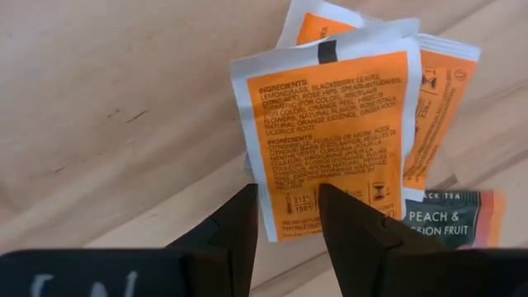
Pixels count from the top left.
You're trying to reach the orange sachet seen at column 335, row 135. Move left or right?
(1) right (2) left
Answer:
(1)
